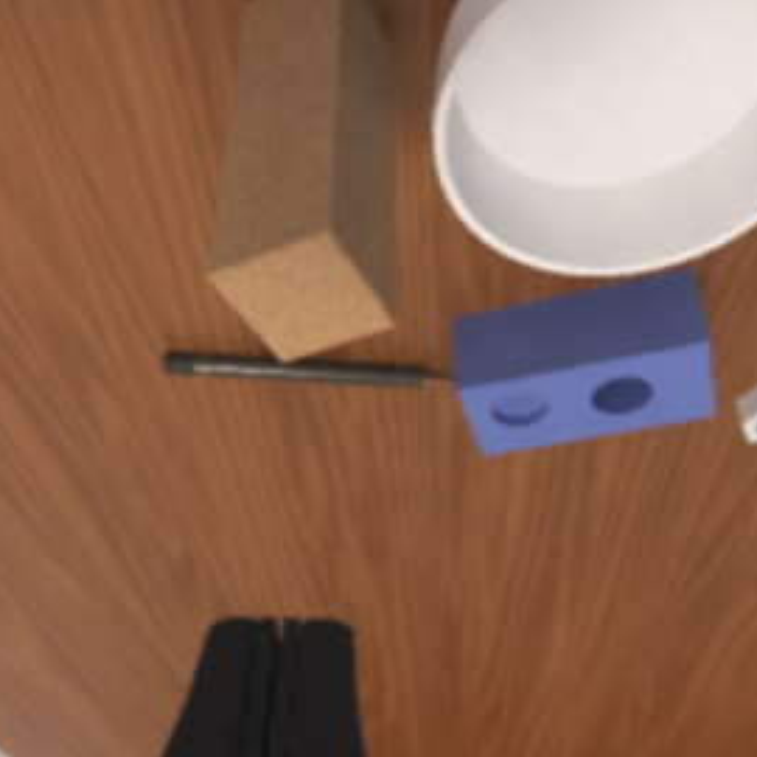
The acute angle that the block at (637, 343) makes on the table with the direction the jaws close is 18°.
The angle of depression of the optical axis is 39°.
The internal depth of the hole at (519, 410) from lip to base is 0.005 meters.
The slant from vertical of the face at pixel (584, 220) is 8°.
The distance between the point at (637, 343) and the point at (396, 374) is 0.101 meters.
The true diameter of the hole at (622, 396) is 0.023 meters.
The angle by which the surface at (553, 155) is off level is 0°.
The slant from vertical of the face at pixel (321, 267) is 90°.
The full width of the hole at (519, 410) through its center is 0.022 meters.
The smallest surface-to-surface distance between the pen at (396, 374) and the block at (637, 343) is 0.004 meters.
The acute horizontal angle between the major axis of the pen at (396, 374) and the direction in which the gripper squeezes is 5°.
